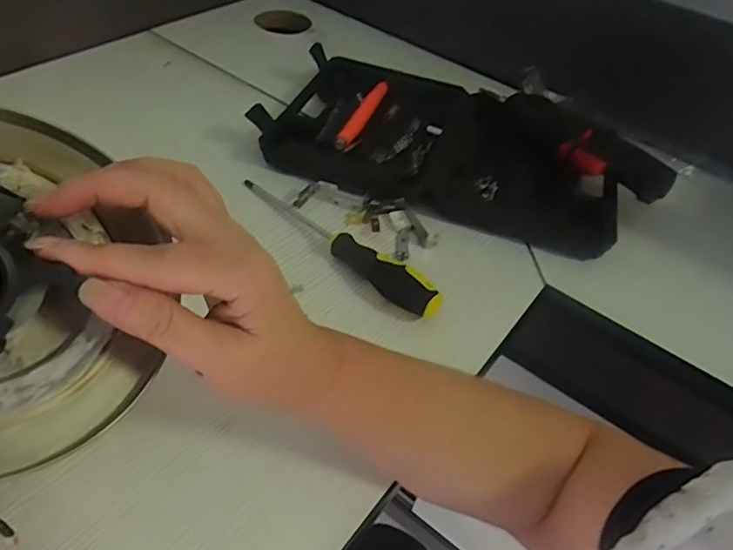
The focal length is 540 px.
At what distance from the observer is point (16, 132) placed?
247mm

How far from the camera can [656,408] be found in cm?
48.6

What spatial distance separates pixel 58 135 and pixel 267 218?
0.24 meters

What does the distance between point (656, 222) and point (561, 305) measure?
173mm

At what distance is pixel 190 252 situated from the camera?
220 millimetres

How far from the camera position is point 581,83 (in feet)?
2.59

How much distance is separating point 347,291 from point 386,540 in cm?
29.5

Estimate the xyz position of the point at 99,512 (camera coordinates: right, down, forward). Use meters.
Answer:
(-0.149, 0.133, 0.304)

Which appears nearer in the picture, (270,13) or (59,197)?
(59,197)

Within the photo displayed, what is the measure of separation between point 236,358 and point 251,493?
0.14m

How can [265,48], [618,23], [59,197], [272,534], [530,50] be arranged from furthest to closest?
[530,50] > [265,48] > [618,23] > [272,534] > [59,197]

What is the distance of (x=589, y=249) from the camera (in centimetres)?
50.7

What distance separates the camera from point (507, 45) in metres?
0.85

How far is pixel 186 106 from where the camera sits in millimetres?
609

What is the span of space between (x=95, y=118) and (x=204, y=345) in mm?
499

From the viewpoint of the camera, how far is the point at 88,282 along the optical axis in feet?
0.67

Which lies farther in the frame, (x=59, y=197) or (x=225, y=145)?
(x=225, y=145)

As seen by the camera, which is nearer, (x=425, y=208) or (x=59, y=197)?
(x=59, y=197)

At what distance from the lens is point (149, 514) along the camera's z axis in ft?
1.01

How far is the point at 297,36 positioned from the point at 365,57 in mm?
106

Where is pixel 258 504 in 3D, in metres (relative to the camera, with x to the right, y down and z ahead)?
(-0.064, 0.135, 0.320)

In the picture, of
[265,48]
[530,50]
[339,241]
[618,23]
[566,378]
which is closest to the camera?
[339,241]

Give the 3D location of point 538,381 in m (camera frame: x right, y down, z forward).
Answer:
(0.184, 0.114, 0.580)
